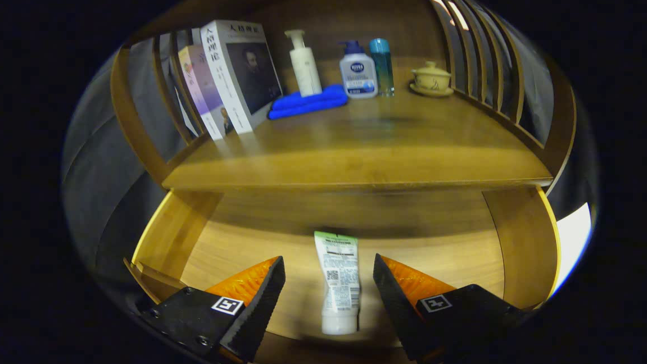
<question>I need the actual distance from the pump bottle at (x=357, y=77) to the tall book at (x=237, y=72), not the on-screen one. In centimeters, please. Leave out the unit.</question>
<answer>20</answer>
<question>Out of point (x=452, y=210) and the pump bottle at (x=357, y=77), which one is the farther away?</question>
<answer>pump bottle at (x=357, y=77)</answer>
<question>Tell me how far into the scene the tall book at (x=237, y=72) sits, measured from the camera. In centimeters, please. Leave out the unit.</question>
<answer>22</answer>
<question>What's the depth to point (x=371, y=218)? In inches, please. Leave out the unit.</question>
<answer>9</answer>
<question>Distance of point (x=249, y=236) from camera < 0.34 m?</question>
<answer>yes</answer>
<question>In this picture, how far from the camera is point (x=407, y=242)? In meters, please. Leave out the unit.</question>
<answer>0.19</answer>
